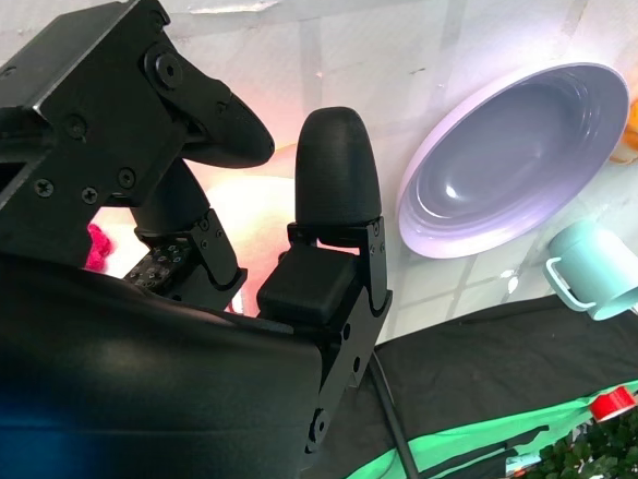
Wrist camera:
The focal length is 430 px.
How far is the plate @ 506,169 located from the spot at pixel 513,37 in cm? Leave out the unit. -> 12.3
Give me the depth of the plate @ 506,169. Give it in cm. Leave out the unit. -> 37.1
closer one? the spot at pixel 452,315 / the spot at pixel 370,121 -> spot at pixel 370,121
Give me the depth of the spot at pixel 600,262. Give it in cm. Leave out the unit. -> 45.5
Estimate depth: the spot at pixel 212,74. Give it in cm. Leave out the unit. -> 23.1
